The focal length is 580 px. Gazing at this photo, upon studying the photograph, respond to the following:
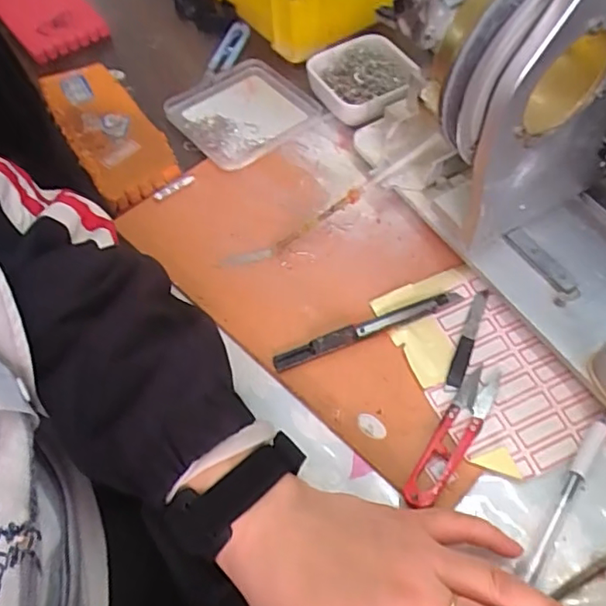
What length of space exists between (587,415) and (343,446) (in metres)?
0.15

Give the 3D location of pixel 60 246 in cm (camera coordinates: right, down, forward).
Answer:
(-13.9, -3.2, 33.5)

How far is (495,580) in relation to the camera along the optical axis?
0.28 m

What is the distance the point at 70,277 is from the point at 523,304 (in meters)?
0.29

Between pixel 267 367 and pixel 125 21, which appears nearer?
pixel 267 367

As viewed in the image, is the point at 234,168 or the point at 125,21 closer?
the point at 234,168

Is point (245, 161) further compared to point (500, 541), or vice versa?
point (245, 161)

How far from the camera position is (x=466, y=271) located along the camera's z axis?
41.7 centimetres

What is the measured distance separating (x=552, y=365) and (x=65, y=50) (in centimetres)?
52.5

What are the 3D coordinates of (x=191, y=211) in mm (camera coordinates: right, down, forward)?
(-89, -73, 465)

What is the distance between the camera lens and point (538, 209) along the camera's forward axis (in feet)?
1.35

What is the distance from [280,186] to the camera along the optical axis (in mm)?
474

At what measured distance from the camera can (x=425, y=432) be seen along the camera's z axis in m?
0.36

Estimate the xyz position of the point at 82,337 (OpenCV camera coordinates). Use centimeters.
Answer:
(-11.9, 1.9, 31.5)

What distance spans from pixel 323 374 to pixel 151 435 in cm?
12.3

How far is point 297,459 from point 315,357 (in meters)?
0.08

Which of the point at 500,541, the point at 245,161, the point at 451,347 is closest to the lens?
the point at 500,541

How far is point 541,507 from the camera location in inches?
13.16

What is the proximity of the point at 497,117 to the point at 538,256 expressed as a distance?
0.402 feet

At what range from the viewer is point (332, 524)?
30.5 cm

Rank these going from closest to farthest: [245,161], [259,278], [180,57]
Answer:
[259,278]
[245,161]
[180,57]

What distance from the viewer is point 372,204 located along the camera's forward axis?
459mm

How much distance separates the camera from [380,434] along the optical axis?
0.36m
